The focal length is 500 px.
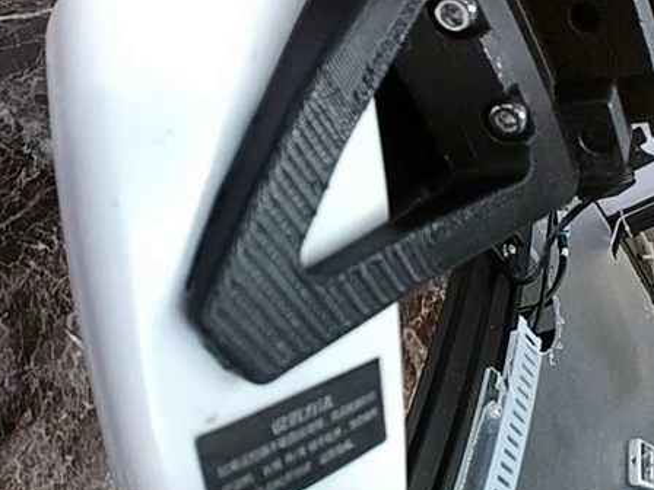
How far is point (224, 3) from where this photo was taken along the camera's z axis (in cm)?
6.2

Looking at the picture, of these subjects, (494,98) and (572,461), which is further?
(572,461)

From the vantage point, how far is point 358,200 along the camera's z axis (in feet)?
0.251

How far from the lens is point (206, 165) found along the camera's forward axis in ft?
0.199

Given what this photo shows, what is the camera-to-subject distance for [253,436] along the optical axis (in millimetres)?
66

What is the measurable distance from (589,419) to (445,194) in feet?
1.485

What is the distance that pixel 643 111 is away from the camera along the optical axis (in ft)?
0.297

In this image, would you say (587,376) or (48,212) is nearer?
(48,212)

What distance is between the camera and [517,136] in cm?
8.5

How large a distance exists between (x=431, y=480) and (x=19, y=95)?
0.314m

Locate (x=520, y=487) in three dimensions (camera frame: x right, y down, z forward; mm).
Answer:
(150, 178, 328)

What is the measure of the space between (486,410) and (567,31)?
11.87 inches

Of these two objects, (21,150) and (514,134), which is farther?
(21,150)

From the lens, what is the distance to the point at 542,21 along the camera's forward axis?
8.3 centimetres

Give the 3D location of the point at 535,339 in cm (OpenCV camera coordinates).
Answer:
(18.4, 7.9, 40.9)

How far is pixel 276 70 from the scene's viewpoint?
66mm

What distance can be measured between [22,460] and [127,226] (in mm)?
159

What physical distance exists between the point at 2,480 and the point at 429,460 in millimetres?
235

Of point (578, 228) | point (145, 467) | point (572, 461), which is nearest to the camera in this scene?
point (145, 467)

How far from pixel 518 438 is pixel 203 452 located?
0.349m

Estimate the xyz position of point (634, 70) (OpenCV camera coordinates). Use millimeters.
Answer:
(59, -34, 80)

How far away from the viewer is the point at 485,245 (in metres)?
0.085

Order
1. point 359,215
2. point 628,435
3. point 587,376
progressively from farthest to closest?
1. point 628,435
2. point 587,376
3. point 359,215
